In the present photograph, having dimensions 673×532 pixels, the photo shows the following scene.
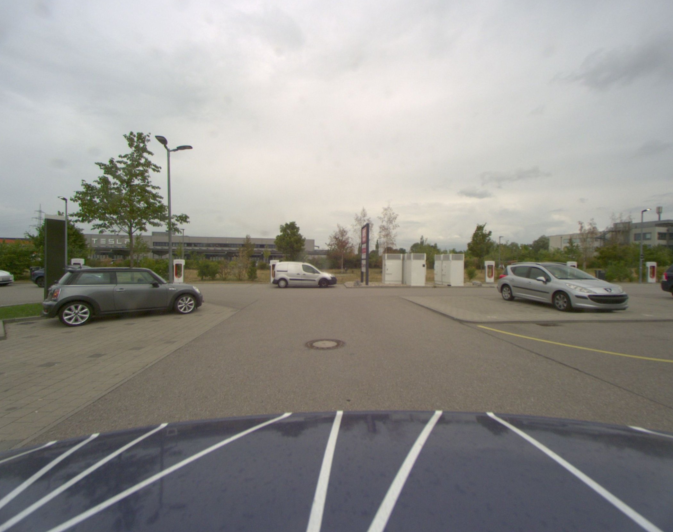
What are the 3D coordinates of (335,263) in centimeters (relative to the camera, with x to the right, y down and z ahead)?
(-4, -42, 4466)

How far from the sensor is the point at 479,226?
32.3 metres

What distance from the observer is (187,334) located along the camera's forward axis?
7.03 metres

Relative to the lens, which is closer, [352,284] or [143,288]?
[143,288]

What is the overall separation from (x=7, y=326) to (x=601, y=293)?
52.6 feet

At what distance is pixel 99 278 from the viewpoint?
7526 millimetres

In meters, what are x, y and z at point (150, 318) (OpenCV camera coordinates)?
(-5.55, 1.58, 8.85)

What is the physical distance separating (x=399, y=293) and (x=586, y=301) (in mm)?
8753

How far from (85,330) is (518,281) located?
44.4 feet

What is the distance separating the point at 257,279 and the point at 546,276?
2013 cm

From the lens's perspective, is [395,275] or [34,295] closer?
[34,295]

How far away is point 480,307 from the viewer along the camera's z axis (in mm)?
10674

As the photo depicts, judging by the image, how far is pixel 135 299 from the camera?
7.96 meters

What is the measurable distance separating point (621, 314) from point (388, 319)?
6.47 metres

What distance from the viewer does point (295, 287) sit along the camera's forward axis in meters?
21.0

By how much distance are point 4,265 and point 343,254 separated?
31.1m

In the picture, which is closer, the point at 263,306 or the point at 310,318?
the point at 310,318

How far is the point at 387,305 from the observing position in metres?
11.0

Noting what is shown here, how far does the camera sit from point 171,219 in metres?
11.3

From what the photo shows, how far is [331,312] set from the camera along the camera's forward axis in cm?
942

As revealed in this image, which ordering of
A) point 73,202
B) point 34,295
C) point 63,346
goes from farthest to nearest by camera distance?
1. point 34,295
2. point 73,202
3. point 63,346

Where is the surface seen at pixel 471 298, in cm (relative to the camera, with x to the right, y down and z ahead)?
(629, 149, 1354)

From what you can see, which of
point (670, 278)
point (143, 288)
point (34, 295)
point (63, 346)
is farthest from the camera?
point (34, 295)
